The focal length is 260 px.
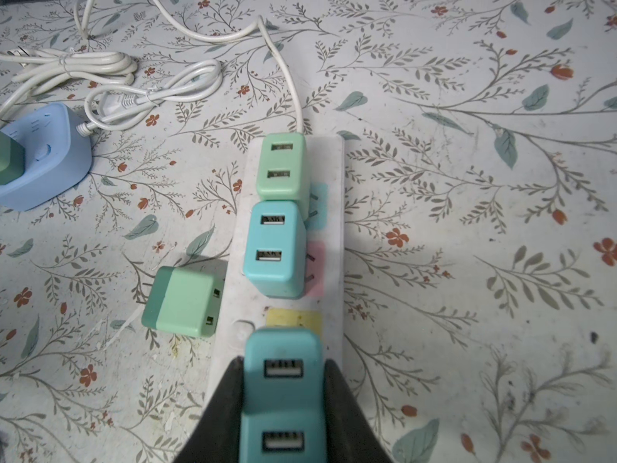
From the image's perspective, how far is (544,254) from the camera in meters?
0.188

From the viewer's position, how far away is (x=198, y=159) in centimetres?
24.7

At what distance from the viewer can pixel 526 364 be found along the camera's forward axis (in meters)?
0.168

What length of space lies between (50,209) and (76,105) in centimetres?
14.2

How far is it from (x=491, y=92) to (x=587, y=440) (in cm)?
23.3

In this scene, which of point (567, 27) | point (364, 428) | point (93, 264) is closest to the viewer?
point (364, 428)

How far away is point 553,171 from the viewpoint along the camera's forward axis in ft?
0.684

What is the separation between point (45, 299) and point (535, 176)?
0.411 metres

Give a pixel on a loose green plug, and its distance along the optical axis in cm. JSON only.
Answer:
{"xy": [184, 306], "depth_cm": 17.0}

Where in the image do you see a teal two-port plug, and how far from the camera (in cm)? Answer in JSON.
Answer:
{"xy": [282, 348], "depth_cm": 8.4}

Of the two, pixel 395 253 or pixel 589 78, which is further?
pixel 589 78

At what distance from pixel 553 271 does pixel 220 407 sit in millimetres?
216

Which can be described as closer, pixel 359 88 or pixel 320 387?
pixel 320 387

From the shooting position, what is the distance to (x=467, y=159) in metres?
0.219

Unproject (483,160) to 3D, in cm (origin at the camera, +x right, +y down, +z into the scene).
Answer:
(13.6, -5.3, 21.7)

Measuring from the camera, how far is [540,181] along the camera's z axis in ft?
0.679

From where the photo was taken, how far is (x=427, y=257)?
194mm

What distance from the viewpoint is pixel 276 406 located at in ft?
0.252

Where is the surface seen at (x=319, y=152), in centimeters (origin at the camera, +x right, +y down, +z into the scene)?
(0.7, -5.6, 19.8)
